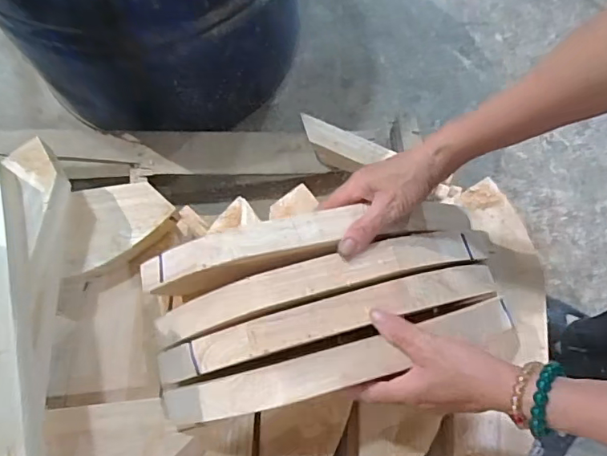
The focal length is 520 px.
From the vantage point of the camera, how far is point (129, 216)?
21.50 inches

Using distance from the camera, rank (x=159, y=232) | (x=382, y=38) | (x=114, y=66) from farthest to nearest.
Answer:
(x=382, y=38)
(x=114, y=66)
(x=159, y=232)

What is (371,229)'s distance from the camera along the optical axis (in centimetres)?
46.1

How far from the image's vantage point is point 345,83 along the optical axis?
41.88 inches

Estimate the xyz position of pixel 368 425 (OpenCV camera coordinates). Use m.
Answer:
(0.065, 0.197, 0.519)

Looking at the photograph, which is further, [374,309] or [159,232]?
[159,232]

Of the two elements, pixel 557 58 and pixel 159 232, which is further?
pixel 159 232

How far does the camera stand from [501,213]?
0.576 metres

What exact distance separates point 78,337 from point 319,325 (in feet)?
0.868

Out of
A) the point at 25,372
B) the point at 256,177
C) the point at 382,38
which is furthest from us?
the point at 382,38

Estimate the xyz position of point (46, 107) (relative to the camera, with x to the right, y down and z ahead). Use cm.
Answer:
(-51.4, -23.9, 103.7)

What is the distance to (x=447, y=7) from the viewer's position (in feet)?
3.653

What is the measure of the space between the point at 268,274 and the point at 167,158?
53.7cm

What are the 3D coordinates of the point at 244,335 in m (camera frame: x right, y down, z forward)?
(-0.051, 0.093, 0.453)

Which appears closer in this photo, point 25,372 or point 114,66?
point 25,372

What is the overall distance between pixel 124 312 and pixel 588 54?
0.475 metres

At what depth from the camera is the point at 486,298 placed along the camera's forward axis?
1.674 ft

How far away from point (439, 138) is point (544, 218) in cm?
65.9

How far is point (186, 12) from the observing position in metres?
0.729

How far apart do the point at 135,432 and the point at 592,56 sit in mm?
486

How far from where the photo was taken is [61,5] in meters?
0.676

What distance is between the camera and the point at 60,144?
89.9 centimetres

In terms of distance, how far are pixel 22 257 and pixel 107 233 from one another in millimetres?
95
